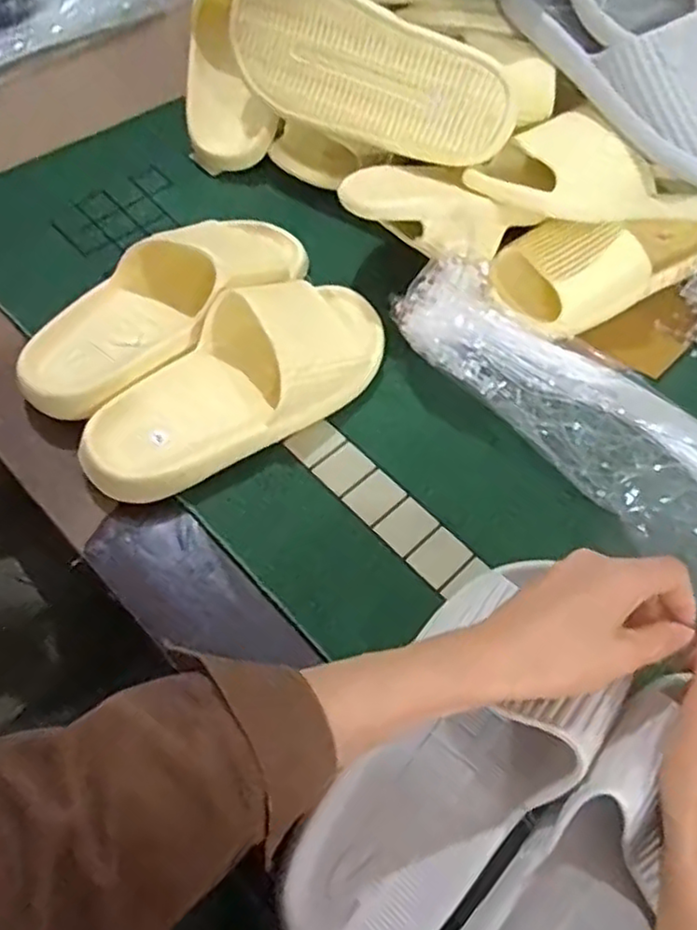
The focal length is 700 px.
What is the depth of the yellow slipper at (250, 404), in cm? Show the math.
Edge pixels: (78, 458), (373, 308)
Actual size across the line of sight ≈ 23.5 cm
Size in the image = √((373 - 78)² + (458 - 308)²) = 331 px
Depth = focal length · actual size / size in the image = 700 · 23.5 / 331 = 49.7 cm
